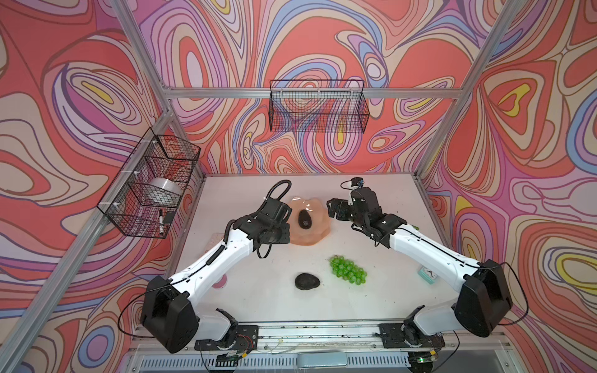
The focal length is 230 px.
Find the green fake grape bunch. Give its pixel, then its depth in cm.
(346, 269), 85.2 cm
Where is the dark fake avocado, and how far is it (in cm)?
(304, 281), 82.1 cm
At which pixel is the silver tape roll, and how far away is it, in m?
(165, 184), 0.754 m
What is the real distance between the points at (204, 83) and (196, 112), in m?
0.139
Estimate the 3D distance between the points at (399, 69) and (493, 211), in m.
0.621
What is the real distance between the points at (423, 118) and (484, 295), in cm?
85.1
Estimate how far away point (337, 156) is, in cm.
120.2
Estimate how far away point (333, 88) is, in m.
0.935
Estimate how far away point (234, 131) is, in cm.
107.5
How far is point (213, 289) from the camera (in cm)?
83.9
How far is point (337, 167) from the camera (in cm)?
125.2
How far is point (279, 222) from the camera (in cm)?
65.3
